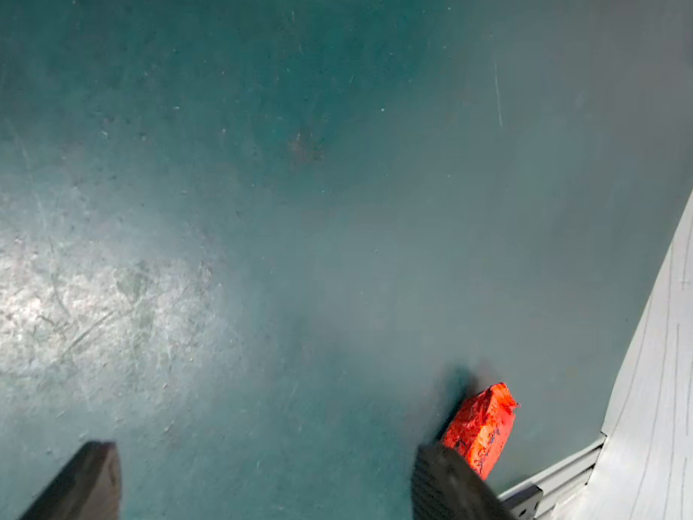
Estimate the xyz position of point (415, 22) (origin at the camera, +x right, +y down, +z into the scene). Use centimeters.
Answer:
(3.1, -10.2, 22.8)

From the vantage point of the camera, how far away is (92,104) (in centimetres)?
14.1

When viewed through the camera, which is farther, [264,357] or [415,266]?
[415,266]

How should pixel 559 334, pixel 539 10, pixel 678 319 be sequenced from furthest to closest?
pixel 678 319 → pixel 559 334 → pixel 539 10

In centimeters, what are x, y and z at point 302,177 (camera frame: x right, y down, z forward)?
(-2.0, -3.4, 21.4)

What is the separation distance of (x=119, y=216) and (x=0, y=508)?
0.106 metres

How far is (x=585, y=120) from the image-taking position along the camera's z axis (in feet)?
1.269

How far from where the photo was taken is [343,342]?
0.279m

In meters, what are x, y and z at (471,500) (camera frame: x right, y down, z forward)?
(0.018, 0.034, 0.088)

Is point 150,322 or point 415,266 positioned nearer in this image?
point 150,322

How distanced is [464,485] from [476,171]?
24.1 centimetres

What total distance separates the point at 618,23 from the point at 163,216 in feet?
1.141

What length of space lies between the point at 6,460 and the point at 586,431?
0.667 meters

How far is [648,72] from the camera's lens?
43.5 centimetres

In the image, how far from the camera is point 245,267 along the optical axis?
0.211 meters

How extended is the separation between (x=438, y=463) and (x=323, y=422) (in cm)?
20.7

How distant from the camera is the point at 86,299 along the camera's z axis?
0.542ft

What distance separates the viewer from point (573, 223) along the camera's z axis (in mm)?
438

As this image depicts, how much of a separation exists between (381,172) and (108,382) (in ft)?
0.489

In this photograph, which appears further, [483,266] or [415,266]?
[483,266]

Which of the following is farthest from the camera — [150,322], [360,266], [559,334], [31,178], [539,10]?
[559,334]

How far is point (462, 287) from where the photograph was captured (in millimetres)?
348

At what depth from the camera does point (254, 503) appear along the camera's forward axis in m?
0.277
